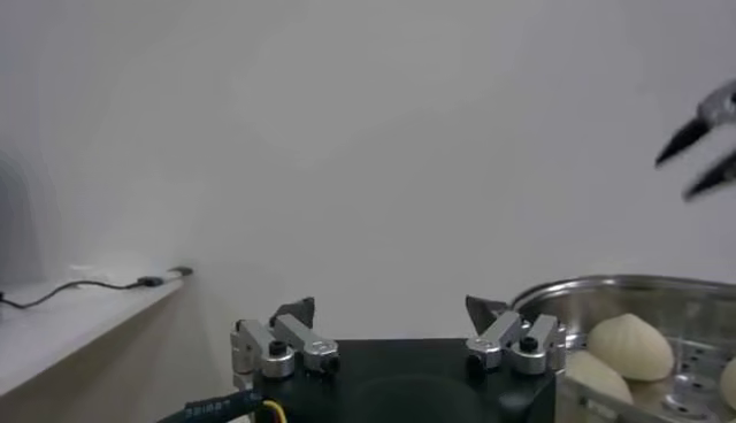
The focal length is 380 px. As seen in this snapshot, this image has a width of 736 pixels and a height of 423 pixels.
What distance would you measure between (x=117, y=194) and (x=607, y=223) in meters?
0.832

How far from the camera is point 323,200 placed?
635 mm

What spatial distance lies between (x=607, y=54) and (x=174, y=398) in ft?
3.138

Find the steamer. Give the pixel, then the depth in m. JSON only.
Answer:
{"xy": [598, 293], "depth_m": 0.452}

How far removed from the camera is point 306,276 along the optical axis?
0.657m

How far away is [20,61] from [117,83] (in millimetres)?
164

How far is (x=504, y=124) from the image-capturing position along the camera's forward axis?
60.7 cm

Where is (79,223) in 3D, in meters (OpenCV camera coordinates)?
(-0.513, 0.015, 0.657)

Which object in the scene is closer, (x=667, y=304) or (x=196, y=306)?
(x=667, y=304)

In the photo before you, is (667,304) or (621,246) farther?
(621,246)

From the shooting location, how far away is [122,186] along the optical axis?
2.113 feet

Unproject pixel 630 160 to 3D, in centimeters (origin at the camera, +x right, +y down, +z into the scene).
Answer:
(42.0, -8.9, 60.7)

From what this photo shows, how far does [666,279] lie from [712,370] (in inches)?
3.92

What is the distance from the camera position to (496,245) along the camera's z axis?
2.085 feet

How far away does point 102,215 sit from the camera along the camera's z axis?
0.653 m

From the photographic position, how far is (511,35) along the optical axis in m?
0.592

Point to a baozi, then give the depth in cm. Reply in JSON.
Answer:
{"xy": [631, 346], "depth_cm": 37.7}

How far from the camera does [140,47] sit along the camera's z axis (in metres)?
0.609

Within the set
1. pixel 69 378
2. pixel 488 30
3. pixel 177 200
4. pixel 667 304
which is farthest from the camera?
pixel 69 378
